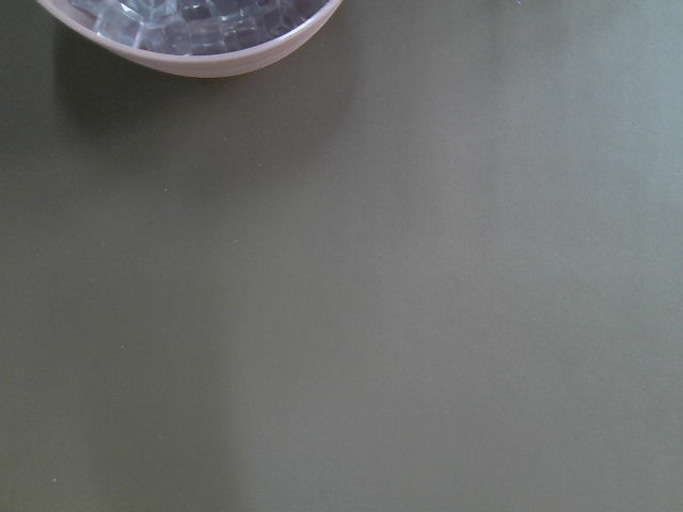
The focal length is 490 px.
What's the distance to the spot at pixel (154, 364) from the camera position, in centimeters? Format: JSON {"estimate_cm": 32.5}
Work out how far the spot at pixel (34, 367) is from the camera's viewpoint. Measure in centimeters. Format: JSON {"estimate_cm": 31.7}
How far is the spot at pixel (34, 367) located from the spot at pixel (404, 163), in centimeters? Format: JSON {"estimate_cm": 28.0}
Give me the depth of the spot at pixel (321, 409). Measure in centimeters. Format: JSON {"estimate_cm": 33.6}
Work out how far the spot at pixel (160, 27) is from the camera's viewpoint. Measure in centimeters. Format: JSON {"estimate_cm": 27.3}
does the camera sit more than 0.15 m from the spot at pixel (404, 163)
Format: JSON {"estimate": true}
